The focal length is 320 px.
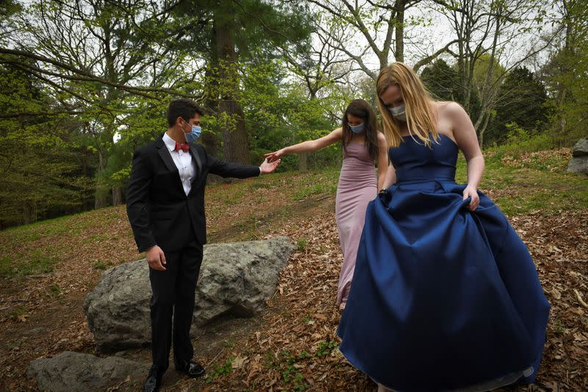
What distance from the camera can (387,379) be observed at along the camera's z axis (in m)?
2.02

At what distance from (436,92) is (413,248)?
21.7 metres

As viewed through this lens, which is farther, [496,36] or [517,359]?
[496,36]

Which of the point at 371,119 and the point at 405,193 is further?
the point at 371,119

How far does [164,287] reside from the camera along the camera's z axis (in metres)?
3.03

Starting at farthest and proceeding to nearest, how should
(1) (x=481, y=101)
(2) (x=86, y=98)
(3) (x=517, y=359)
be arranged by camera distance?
(1) (x=481, y=101) > (2) (x=86, y=98) > (3) (x=517, y=359)

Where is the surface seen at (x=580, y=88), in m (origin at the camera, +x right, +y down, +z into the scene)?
(10.12, -3.79, 11.34)

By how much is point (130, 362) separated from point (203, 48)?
1434cm

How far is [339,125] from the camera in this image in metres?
18.7

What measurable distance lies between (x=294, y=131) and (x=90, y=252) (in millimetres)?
10462

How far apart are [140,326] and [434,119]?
4375 mm

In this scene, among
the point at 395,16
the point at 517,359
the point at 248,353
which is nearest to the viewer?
the point at 517,359

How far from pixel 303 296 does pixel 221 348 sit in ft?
4.36

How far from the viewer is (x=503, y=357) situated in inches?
78.4

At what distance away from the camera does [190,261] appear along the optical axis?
3.20m

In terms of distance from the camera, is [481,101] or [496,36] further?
[481,101]

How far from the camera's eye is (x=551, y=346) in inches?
109

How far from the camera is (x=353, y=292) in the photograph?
7.47ft

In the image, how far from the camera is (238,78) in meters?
9.48

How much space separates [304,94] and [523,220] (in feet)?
40.8

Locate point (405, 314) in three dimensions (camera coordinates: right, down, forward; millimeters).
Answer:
(675, 717, 1943)

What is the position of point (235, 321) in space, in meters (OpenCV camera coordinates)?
(-0.82, 1.76, 4.49)

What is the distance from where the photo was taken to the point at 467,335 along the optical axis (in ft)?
6.24
